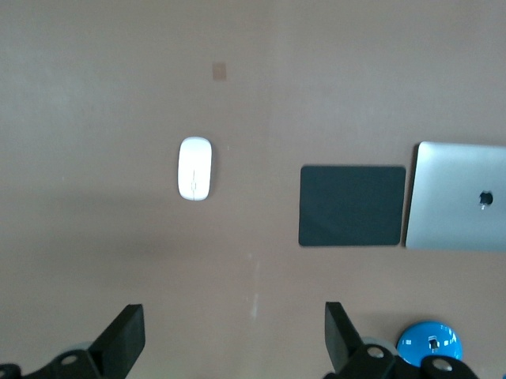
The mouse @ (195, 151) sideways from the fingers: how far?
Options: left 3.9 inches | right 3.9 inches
left 3.9 inches
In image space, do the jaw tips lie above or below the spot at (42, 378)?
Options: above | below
above
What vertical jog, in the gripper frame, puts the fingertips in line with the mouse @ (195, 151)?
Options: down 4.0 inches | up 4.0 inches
up 4.0 inches
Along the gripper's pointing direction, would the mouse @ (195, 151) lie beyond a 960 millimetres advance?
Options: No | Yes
No
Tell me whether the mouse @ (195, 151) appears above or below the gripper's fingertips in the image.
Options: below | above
above
